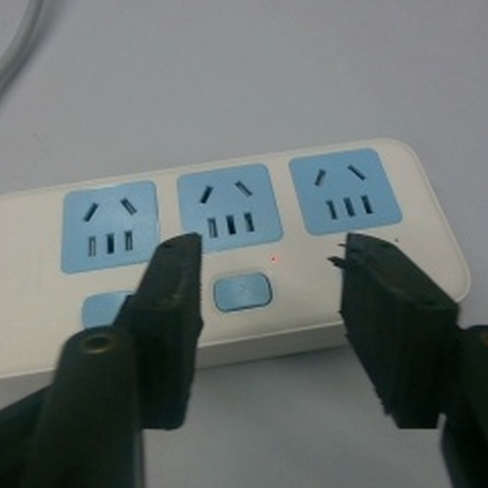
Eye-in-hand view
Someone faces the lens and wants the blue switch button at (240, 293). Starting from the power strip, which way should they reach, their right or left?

left

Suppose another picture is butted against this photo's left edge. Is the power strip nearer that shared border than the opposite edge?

yes

